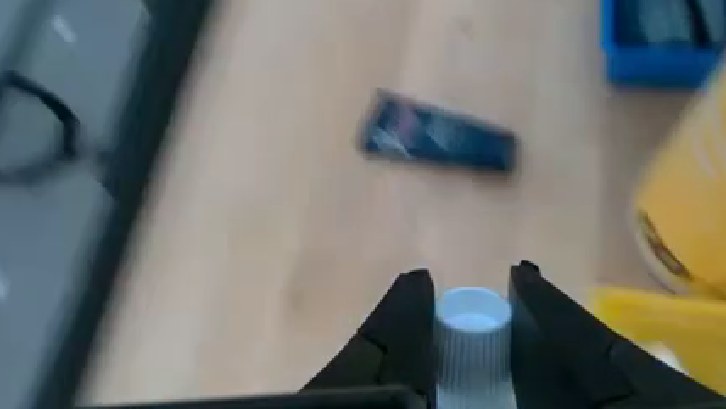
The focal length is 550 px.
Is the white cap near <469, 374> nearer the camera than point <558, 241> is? Yes.
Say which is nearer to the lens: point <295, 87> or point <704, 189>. Point <704, 189>.
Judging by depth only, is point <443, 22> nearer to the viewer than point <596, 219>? No.
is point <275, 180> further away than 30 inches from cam No.
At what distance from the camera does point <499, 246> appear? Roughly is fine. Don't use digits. Thirteen inches.
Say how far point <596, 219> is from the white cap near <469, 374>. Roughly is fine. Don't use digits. Eleven inches.
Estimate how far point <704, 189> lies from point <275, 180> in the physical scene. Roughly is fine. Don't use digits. Ten inches.
